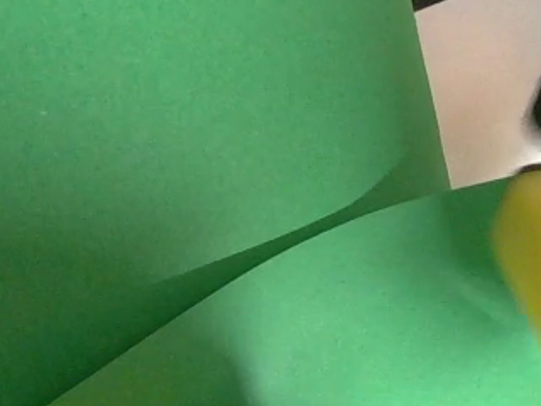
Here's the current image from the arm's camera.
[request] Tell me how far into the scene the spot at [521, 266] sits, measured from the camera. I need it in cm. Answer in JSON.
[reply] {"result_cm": 8.6}
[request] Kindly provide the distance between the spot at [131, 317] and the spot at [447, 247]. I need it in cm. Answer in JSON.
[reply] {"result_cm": 5.9}
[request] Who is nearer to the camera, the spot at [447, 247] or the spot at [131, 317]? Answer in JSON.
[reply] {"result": "spot at [131, 317]"}
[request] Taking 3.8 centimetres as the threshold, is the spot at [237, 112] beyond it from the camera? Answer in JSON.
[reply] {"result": true}
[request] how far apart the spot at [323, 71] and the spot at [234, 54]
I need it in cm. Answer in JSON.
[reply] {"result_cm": 1.7}
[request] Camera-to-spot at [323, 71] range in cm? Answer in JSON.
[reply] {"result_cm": 10.3}
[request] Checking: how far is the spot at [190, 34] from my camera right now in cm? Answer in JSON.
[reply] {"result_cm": 8.7}
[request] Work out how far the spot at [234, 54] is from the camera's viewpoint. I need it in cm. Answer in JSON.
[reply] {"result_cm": 9.2}
